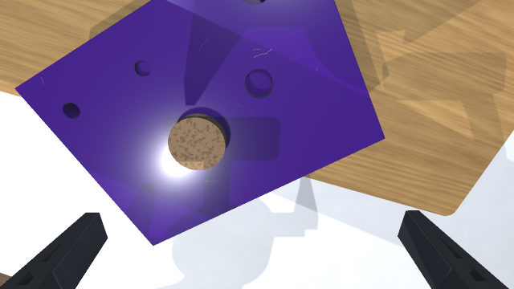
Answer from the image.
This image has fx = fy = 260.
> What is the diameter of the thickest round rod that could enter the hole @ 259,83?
16 mm.
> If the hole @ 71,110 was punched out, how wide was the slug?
9 mm.
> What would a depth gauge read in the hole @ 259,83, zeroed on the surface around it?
7 mm.
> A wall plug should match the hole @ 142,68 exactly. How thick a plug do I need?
8 mm.
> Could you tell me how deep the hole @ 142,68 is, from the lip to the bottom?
4 mm.
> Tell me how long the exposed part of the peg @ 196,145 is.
8 mm.
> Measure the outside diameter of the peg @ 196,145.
31 mm.
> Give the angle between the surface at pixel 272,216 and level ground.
0°.
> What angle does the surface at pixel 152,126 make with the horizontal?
0°.
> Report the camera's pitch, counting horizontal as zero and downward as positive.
68°.
